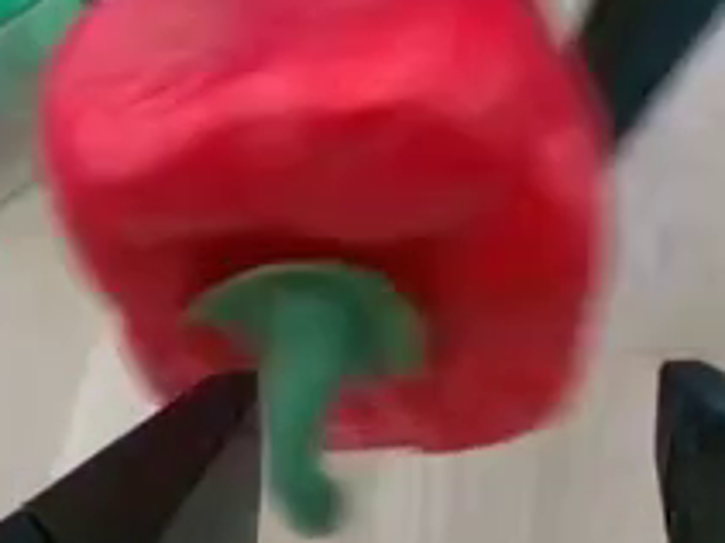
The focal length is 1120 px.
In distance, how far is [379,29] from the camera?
12.1cm

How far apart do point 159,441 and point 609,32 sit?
88mm

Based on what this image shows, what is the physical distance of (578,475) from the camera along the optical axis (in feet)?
1.071

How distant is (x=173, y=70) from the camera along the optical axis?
12.5 cm

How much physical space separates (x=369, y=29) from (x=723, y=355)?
0.831 feet

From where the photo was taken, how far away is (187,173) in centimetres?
12.4

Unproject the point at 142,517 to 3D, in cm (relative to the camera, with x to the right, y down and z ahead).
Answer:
(-1.4, 1.6, 7.4)

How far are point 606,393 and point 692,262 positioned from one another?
55mm

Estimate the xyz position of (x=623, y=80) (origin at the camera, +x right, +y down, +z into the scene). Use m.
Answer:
(0.034, -0.025, 0.144)

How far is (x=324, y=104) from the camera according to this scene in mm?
119

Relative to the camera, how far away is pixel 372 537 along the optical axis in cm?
31.8

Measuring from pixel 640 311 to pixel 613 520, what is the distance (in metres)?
0.067

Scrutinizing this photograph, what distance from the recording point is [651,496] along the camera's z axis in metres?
0.324

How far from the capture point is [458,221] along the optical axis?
12.8 cm

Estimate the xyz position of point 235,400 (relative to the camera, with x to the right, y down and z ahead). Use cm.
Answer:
(-1.1, 1.1, 9.7)

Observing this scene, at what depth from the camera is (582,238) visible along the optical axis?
0.131 meters
